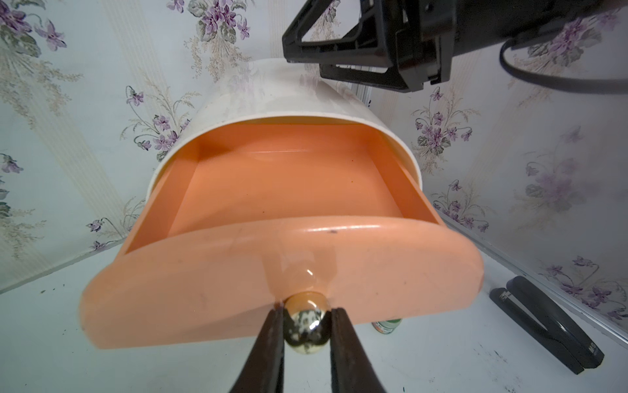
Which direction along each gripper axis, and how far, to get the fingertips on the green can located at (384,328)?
0.095 m to the right, 0.180 m down, 0.114 m forward
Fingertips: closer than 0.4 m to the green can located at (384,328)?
yep
